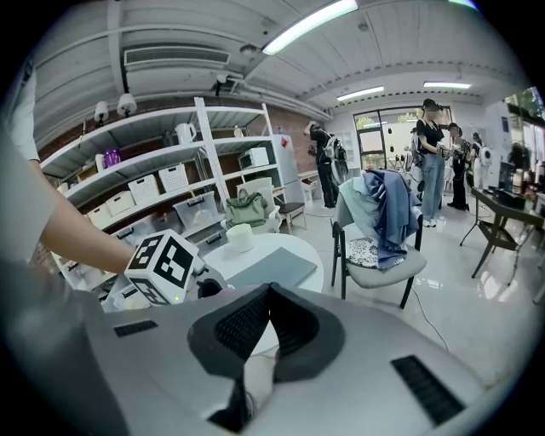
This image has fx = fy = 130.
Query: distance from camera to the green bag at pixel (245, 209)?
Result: 138.0 cm
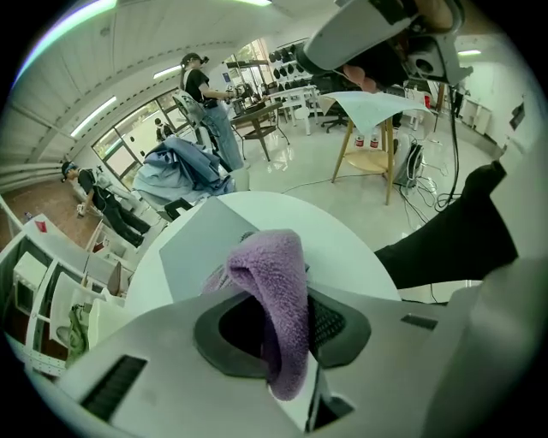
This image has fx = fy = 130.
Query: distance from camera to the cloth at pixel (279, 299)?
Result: 6.2 cm
